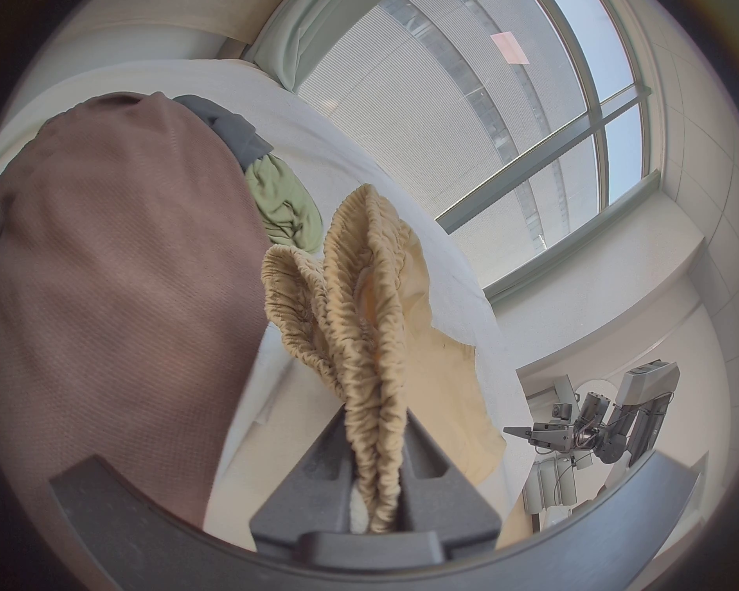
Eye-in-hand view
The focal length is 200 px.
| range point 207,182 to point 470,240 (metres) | 1.780 |
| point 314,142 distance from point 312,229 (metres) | 0.381 |
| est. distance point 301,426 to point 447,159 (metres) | 1.494 |
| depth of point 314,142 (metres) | 0.429 |
